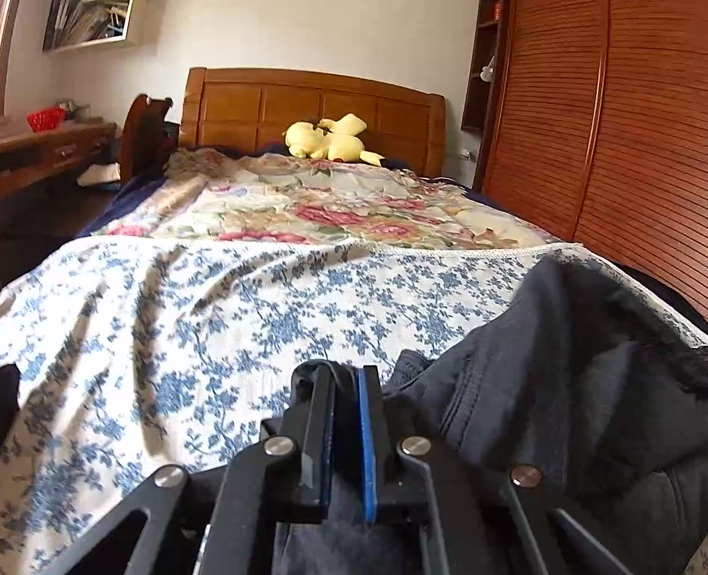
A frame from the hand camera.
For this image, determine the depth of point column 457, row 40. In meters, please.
Depth: 1.725 meters.

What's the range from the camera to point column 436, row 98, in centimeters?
Looks like 184.3 centimeters.

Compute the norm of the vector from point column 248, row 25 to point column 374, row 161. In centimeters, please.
I get 104.8 centimeters.

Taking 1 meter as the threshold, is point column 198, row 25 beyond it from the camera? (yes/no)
yes

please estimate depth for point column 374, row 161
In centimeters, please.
I'd say 162.1 centimeters.

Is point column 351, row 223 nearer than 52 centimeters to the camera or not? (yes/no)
no

